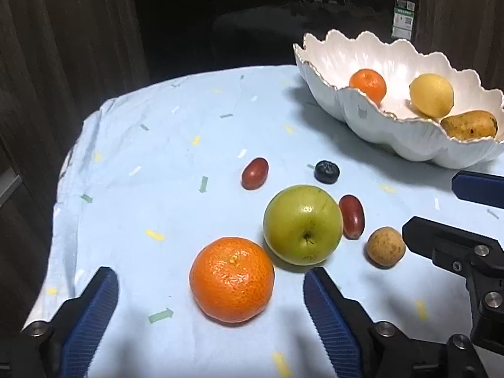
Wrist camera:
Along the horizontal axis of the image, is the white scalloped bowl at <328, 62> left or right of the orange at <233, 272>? right
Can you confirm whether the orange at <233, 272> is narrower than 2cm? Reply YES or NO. NO.
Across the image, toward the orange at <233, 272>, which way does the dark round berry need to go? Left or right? left
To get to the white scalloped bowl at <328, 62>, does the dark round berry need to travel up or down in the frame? up
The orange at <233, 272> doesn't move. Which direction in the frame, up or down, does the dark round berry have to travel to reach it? down
